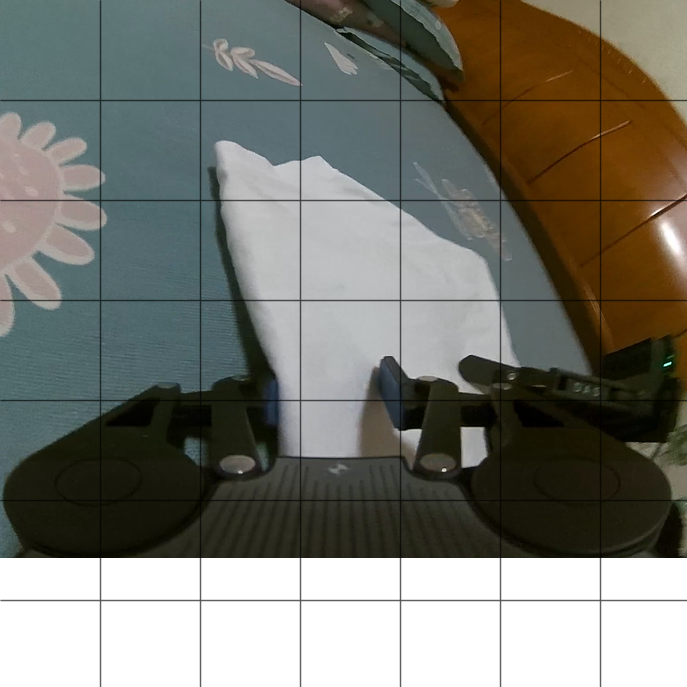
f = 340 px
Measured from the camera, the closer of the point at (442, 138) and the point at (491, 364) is the point at (491, 364).
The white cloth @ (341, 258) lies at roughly 18.8 cm from the camera.
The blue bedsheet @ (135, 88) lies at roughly 17.8 cm from the camera.
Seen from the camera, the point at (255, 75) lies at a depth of 29.3 cm.
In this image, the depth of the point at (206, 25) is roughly 29.6 cm.
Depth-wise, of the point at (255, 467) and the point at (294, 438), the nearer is the point at (255, 467).
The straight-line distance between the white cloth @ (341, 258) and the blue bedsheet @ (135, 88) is 18.9 cm.
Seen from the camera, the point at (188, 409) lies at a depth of 8.5 cm.
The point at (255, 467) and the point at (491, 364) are 18.8 cm apart.
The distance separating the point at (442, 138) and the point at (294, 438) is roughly 69.7 cm.
